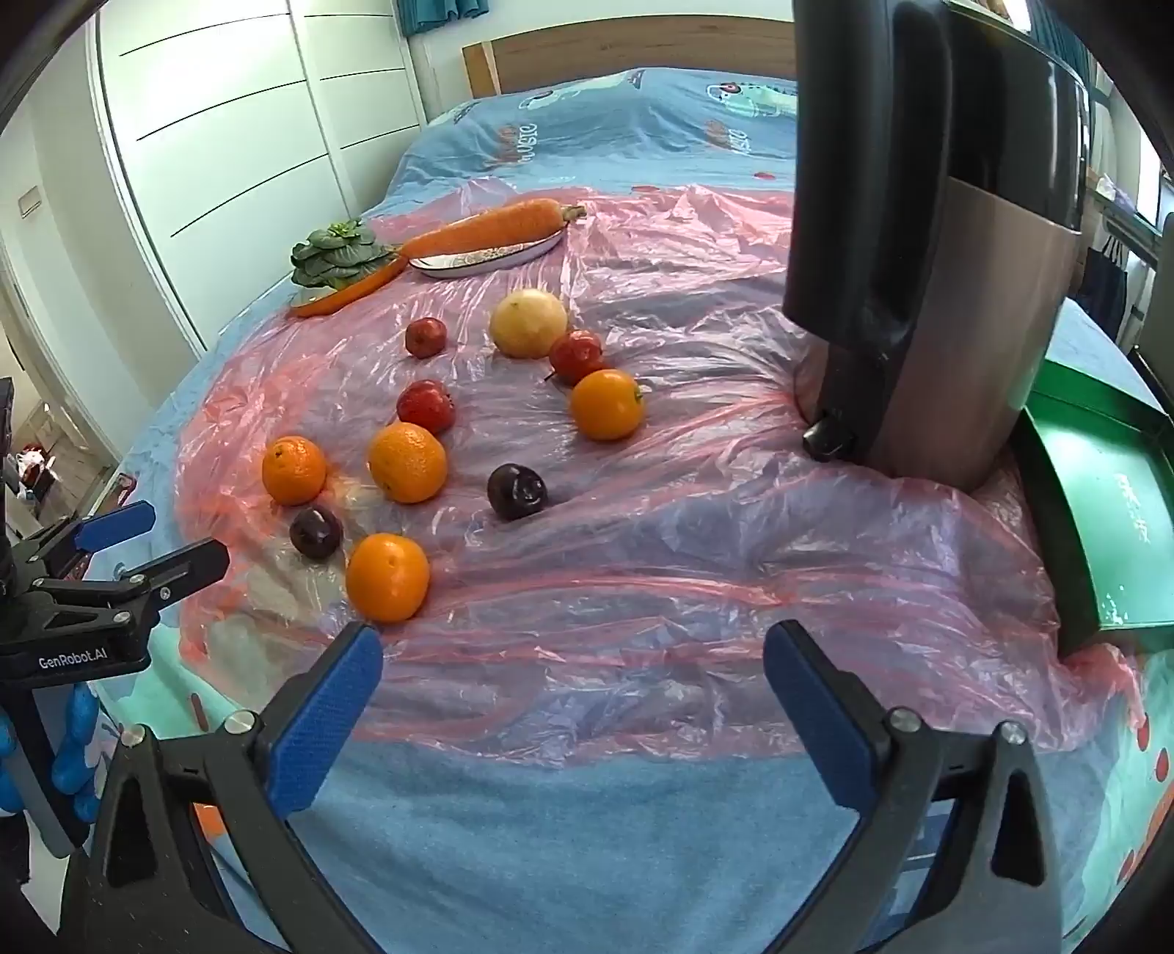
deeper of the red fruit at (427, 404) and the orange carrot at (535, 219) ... orange carrot
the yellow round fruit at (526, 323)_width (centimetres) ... 5
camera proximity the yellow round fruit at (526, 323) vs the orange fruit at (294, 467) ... orange fruit
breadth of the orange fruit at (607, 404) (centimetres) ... 4
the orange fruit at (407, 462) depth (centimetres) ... 22
